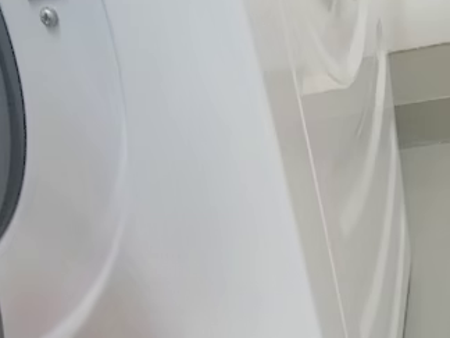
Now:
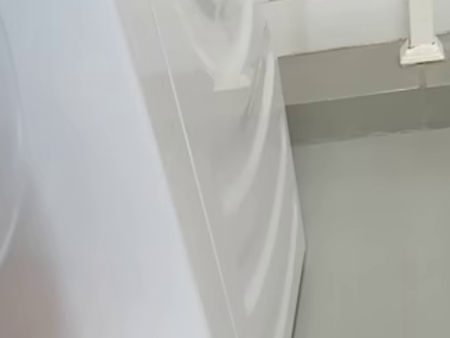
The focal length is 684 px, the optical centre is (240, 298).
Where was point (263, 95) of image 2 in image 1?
[376, 94]
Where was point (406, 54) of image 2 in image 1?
out of view
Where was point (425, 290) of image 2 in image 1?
out of view
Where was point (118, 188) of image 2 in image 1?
[235, 210]
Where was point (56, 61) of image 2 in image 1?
[169, 67]
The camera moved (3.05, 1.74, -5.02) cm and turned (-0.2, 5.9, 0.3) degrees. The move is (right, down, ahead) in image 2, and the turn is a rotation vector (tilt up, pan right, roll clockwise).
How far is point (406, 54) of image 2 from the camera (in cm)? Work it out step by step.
In image 1: out of view, so can't triangulate
Depth ~ 102.2 cm
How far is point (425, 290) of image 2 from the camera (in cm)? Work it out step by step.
In image 1: out of view, so can't triangulate
Depth ~ 74.6 cm
